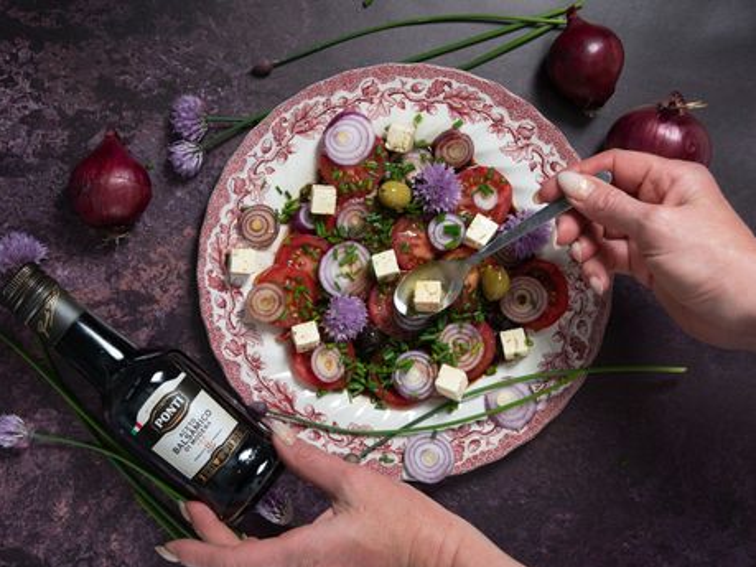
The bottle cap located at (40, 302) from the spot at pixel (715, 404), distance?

~46.3 cm.

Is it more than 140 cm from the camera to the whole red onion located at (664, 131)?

No.

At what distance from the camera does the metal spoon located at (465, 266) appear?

~74.9 cm.

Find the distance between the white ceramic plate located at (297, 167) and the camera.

~77.1 cm.

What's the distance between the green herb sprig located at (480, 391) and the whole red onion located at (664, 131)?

~21.0 cm.

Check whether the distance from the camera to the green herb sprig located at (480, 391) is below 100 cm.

Yes.

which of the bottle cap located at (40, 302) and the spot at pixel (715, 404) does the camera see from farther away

The spot at pixel (715, 404).

